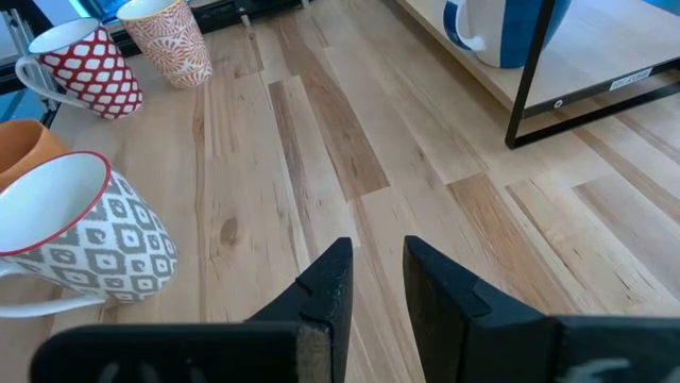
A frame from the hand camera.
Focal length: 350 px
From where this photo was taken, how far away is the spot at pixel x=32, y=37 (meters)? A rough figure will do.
0.52 meters
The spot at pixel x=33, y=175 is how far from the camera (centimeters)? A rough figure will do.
24 centimeters
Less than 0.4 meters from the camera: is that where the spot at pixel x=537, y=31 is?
Yes
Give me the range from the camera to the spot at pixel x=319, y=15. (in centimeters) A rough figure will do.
57 centimeters
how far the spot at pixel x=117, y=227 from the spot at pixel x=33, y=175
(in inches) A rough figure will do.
3 inches
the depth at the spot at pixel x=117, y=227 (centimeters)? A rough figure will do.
23 centimeters
